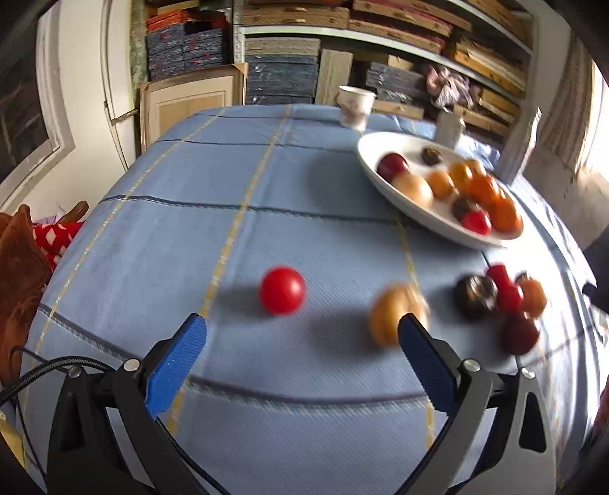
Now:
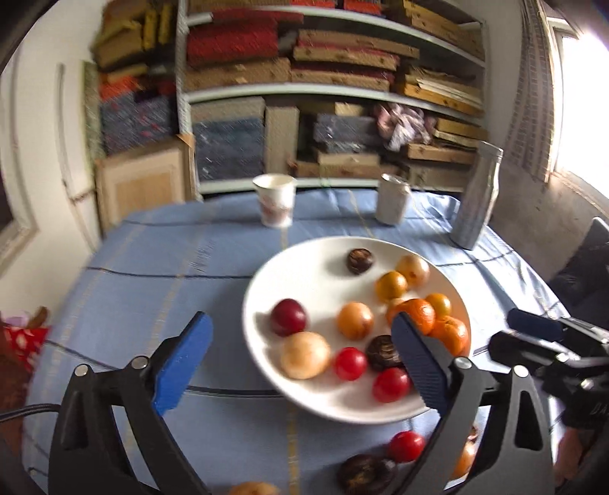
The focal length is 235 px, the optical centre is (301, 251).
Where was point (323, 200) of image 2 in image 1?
[389, 121]
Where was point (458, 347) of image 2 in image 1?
[515, 217]
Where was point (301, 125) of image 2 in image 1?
[353, 70]
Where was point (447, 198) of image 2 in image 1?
[490, 147]
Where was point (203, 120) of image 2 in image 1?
[258, 52]
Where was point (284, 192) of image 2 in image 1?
[366, 98]
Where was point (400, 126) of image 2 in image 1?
[447, 87]
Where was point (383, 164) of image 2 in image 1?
[426, 119]
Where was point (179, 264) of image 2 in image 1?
[269, 138]
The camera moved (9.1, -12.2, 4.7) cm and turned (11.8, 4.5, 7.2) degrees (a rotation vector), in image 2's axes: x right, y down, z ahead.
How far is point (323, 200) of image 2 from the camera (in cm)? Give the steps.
Match in image 1: (389, 121)
Lens distortion: too large to triangulate
Depth by eye ≈ 50.8 cm
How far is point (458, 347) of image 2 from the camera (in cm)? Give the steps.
Match in image 1: (515, 217)
Lens distortion: too large to triangulate
Depth by eye ≈ 17.4 cm
